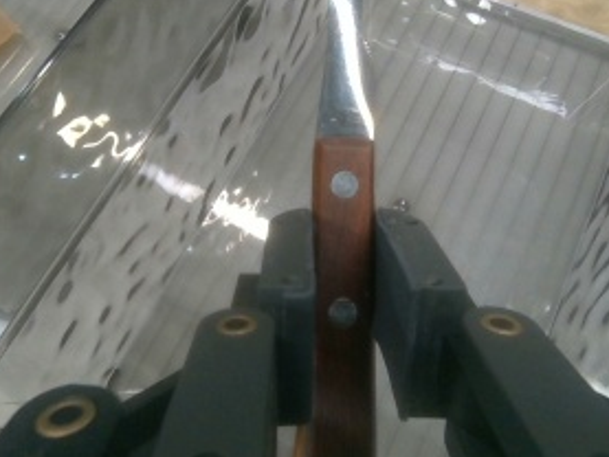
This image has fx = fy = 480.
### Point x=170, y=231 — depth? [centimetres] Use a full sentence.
Point x=170, y=231 is at a depth of 18.3 centimeters.

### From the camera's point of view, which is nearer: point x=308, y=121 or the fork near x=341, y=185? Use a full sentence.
Comparing how far point x=308, y=121 and the fork near x=341, y=185 are from the camera, the nearer is the fork near x=341, y=185.

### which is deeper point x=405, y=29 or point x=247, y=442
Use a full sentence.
In terms of distance to the camera, between point x=405, y=29 and point x=247, y=442 the larger belongs to point x=405, y=29.

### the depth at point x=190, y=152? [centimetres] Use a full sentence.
Point x=190, y=152 sits 17.0 centimeters from the camera.

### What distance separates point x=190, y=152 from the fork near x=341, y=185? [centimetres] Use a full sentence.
The distance separating point x=190, y=152 and the fork near x=341, y=185 is roughly 9.8 centimeters.

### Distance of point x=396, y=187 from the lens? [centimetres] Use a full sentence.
Point x=396, y=187 has a depth from the camera of 21.4 centimeters.

